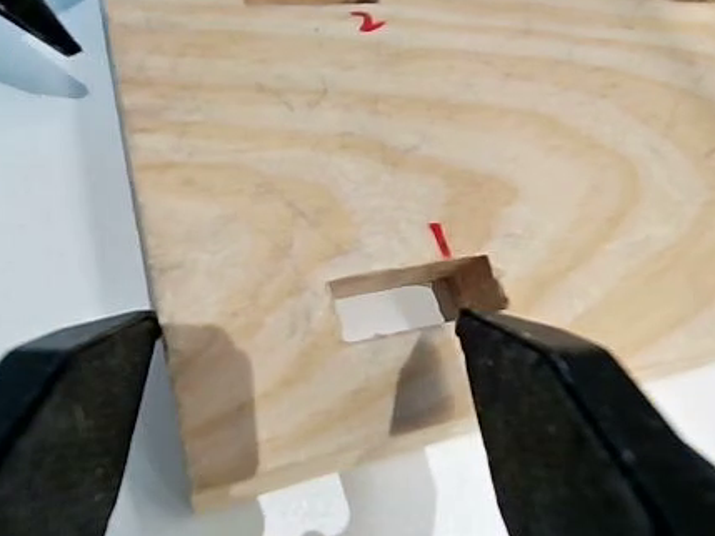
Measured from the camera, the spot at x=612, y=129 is 0.15 meters away.
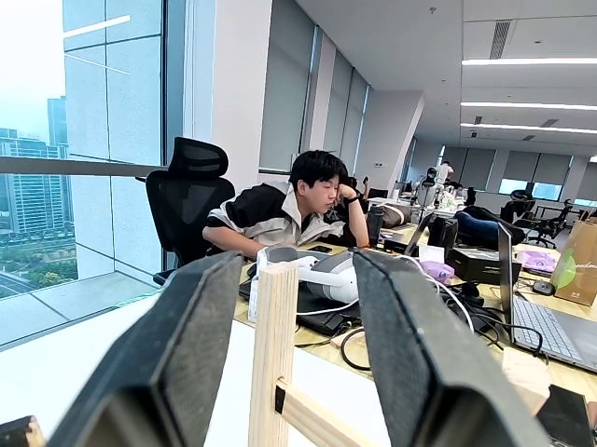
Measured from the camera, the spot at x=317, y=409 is 0.22 meters away.
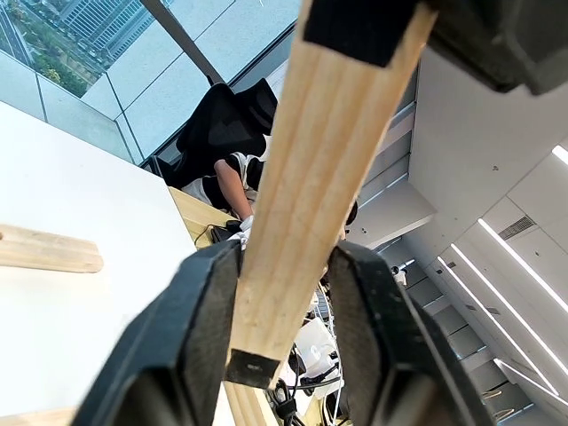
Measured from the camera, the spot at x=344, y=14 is 0.07 meters away.
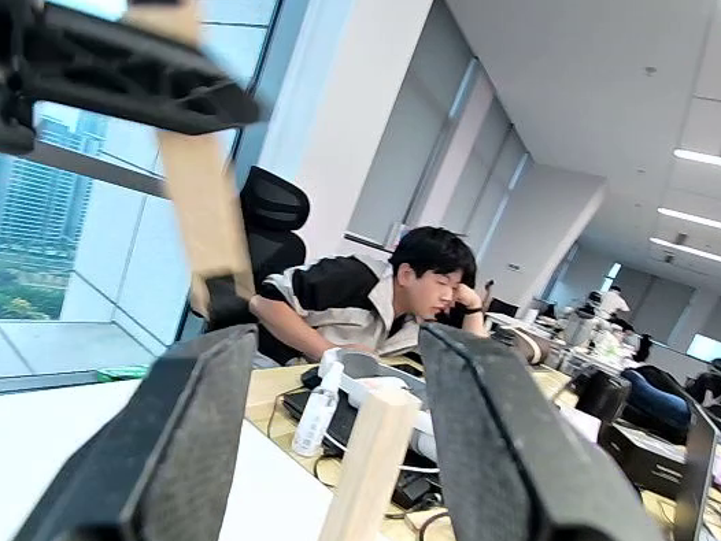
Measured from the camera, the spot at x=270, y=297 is 1.07 meters away.
